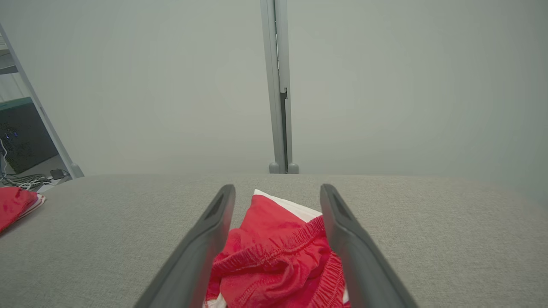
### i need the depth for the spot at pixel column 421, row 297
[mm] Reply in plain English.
The spot at pixel column 421, row 297 is at a depth of 204 mm.

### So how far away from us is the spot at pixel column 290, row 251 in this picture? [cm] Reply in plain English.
Measured from the camera, the spot at pixel column 290, row 251 is 18.1 cm away.

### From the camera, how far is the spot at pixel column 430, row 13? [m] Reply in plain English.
The spot at pixel column 430, row 13 lies at roughly 0.506 m from the camera.

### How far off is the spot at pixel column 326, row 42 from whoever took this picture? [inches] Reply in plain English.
The distance from the camera to the spot at pixel column 326, row 42 is 22.9 in.

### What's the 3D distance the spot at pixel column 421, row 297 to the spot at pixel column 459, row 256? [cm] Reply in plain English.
The distance separating the spot at pixel column 421, row 297 and the spot at pixel column 459, row 256 is roughly 8.6 cm.

